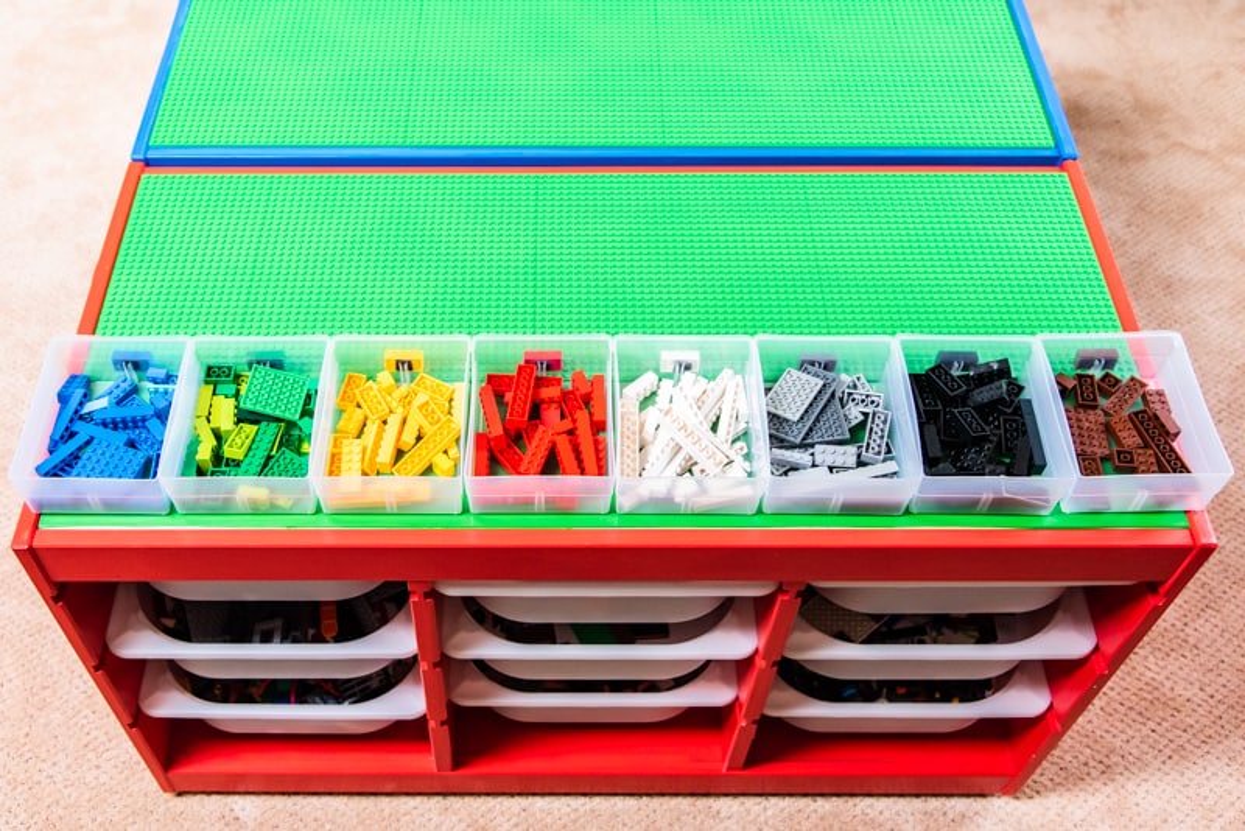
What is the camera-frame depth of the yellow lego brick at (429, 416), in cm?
139.4
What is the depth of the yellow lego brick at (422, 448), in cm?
136.4
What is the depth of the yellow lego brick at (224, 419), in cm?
138.3
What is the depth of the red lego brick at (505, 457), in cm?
136.2
